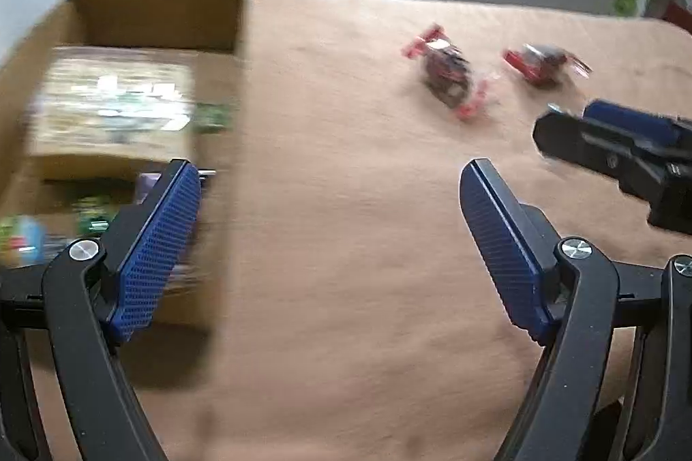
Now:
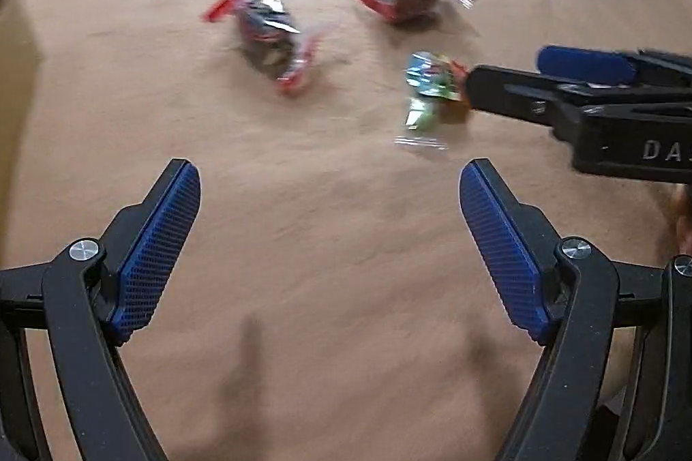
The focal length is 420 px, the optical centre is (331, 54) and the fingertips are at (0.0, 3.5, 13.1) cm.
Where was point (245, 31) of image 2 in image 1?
[433, 69]
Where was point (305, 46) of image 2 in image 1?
[477, 87]
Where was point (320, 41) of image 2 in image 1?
[487, 86]
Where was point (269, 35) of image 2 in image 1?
[454, 75]
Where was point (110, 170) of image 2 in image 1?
[330, 154]
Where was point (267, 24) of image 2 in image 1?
[454, 66]
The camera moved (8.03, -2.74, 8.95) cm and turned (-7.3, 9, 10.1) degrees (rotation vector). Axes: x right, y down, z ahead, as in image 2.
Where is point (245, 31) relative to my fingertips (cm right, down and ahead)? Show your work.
Same point in image 1: (433, 69)
Lens distortion: small
With the camera's turn undone = (433, 69) rotated by (7.3, -9, -10.1) degrees = (362, 4)
Parallax in x = 362 - 245 = 117 px
Pixels from centre = 362 - 331 = 31 px
Depth = (focal length * move right - pixels from centre * move ahead) / parallax = (420 * 8.03 - 31 * 8.95) / 117 = (3372.6 - 277.45) / 117 = 3095.15 / 117 = 26.5 cm
Right of the camera = (x - centre x) * depth / focal length = (245 - 331) * 26.5 / 420 = -5.4 cm
Down from the camera = (y - centre y) * depth / focal length = (31 - 54) * 26.5 / 420 = -1.5 cm
From the fingertips = (right, down, depth) - fingertips = (-5.4, -1.5, 26.5) - (0.0, 3.5, 13.1) = (-5.4, -5.0, 13.4) cm
Between the fingers? no
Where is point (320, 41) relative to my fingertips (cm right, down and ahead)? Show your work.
Same point in image 1: (487, 86)
Lens distortion: too large to triangulate
Estimated depth ≈ 27.9 cm
Right of the camera = (x - centre x) * depth / focal length = (320 - 331) * 27.9 / 420 = -0.7 cm
Down from the camera = (y - centre y) * depth / focal length = (41 - 54) * 27.9 / 420 = -0.9 cm
From the fingertips = (right, down, depth) - fingertips = (-0.7, -0.9, 27.9) - (0.0, 3.5, 13.1) = (-0.7, -4.4, 14.8) cm
Between the fingers? no
